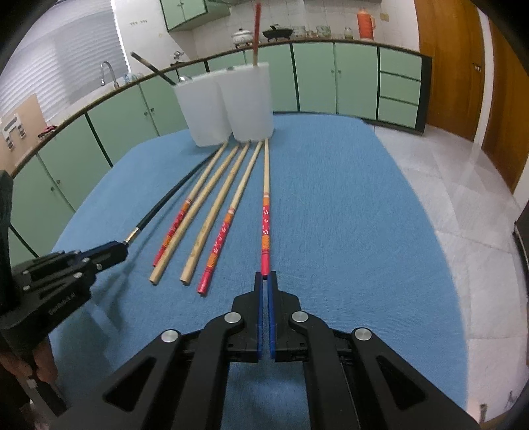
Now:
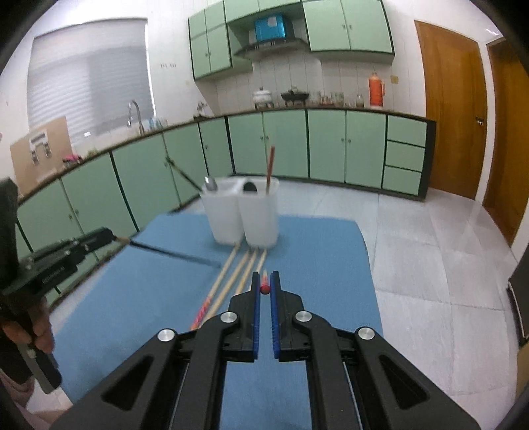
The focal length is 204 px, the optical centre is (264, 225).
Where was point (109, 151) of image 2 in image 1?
[84, 112]
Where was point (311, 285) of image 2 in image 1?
[327, 169]
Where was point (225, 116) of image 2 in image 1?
[205, 60]
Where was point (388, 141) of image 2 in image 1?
[381, 73]
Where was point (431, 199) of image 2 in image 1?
[430, 135]
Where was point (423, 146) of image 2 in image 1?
[419, 80]
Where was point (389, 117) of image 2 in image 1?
[381, 49]
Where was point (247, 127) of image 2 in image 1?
[229, 67]
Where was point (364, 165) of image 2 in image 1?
[357, 96]
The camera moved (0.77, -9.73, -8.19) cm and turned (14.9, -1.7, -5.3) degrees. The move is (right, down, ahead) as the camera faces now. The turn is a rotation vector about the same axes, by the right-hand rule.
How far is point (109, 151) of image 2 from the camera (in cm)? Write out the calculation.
Match in image 1: (84, 112)
Lens distortion: too large to triangulate
Depth ~ 106.8 cm
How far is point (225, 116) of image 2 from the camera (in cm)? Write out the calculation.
Match in image 1: (205, 60)
Lens distortion: too large to triangulate
Depth ~ 204.6 cm
